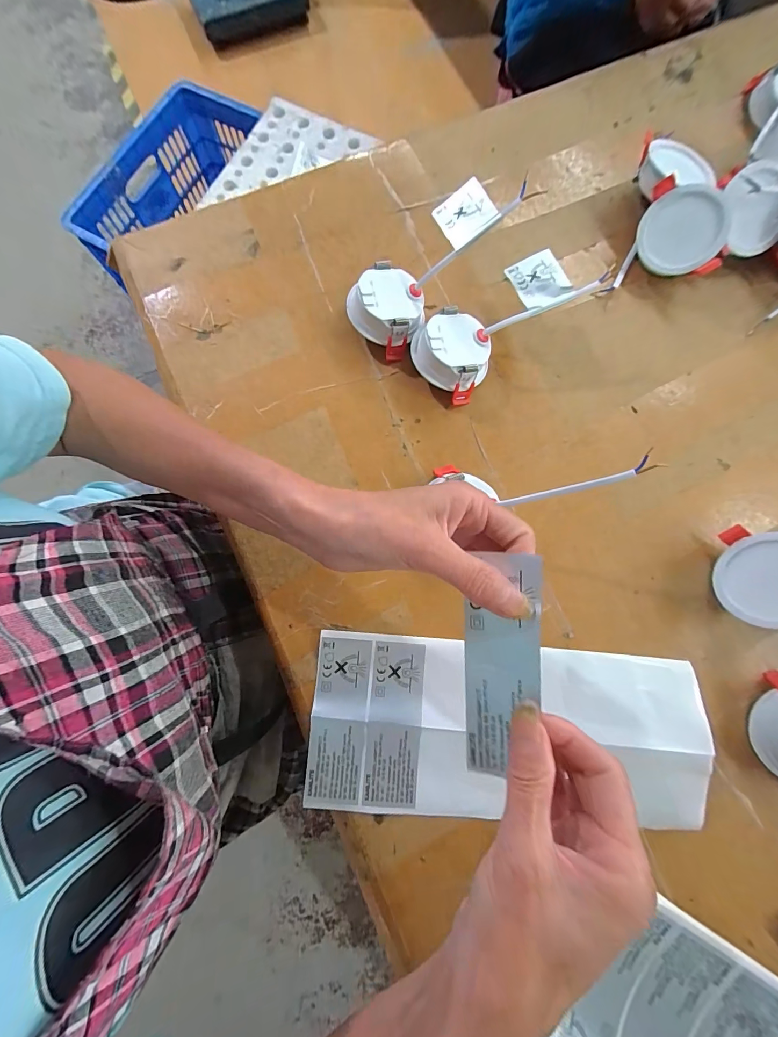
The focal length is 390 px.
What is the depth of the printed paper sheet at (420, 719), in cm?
29.0
